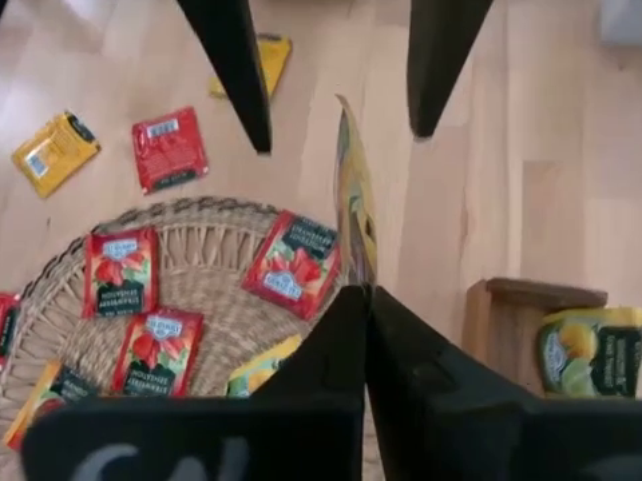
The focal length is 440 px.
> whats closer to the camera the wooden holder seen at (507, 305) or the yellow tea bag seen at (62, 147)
wooden holder
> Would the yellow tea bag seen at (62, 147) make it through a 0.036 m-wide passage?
no
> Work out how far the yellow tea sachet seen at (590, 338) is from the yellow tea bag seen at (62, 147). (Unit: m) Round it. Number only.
0.48
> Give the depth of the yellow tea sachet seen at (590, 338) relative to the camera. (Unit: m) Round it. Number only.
0.28
